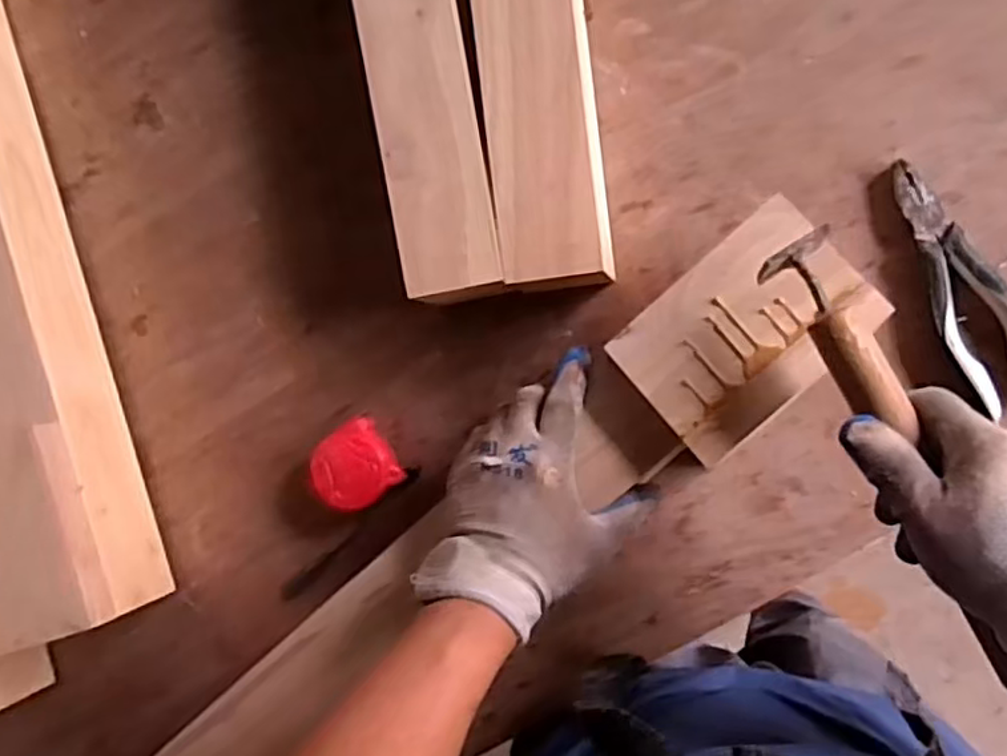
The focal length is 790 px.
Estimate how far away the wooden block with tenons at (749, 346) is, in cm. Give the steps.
Edges: (655, 411), (837, 249)
Actual span: about 15.4 cm
Apparent span = sqrt((837 - 655)^2 + (411 - 249)^2) = 244 px
Depth = focal length * actual span / apparent span = 790 * 15.4 / 244 = 49.9 cm
